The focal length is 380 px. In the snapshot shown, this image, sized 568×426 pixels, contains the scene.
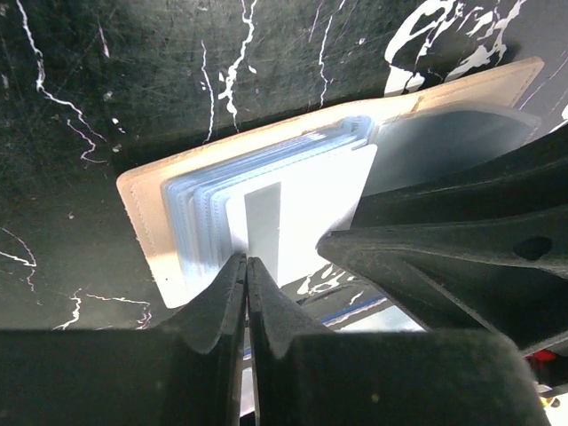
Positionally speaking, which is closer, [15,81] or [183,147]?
[15,81]

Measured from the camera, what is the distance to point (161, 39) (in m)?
0.081

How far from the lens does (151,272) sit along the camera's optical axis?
0.157m

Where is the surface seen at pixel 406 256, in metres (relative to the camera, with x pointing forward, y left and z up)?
(0.152, -0.047, -0.017)

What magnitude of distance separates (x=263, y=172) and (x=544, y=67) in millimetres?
137

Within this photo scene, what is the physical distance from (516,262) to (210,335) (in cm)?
9.3

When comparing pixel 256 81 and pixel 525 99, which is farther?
pixel 525 99

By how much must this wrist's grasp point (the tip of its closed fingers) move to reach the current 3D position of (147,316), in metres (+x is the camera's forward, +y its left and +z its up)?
(0.043, 0.055, -0.034)

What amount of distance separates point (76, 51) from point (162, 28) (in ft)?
0.060

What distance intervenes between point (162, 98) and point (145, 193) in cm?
3.0

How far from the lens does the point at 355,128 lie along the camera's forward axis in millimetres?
126

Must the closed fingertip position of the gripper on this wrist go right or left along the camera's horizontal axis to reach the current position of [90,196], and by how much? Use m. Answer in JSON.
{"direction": "left", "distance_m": 0.041}

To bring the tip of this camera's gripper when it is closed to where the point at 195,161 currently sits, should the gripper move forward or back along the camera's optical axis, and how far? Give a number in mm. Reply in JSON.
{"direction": "back", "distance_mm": 39}

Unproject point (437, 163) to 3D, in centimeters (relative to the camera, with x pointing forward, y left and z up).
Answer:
(17.5, -6.7, 2.2)

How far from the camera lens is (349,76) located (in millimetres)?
118

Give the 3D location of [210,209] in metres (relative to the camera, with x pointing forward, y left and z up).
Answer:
(0.114, 0.022, 0.001)

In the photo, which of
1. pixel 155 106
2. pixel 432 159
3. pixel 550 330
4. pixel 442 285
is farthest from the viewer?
pixel 432 159

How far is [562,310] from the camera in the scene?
127 mm

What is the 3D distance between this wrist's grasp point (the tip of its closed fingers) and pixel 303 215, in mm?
30

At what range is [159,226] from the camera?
0.123 m

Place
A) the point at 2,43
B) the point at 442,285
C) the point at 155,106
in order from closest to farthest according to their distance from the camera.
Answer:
the point at 2,43 → the point at 155,106 → the point at 442,285

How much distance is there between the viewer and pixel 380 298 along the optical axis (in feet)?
1.325

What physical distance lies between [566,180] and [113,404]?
14.5 centimetres

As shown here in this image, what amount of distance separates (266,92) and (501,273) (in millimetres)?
103

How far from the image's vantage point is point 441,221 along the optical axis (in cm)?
15.4

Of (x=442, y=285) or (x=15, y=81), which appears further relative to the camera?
(x=442, y=285)

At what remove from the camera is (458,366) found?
0.033 m
